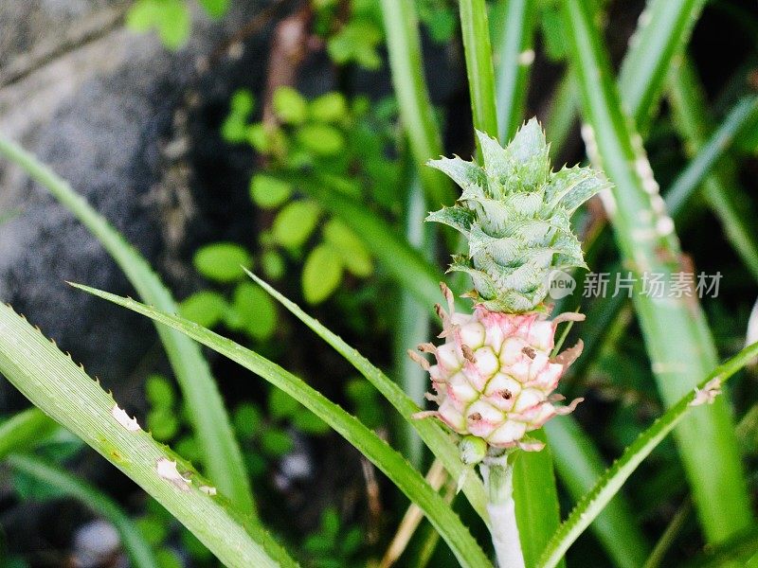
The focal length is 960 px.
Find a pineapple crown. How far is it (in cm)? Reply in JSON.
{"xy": [515, 219], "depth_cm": 41.9}
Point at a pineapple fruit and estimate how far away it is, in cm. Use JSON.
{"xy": [508, 292], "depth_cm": 43.1}
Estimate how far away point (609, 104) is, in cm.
61.6
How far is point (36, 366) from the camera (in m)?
0.418
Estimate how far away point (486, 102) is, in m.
0.523
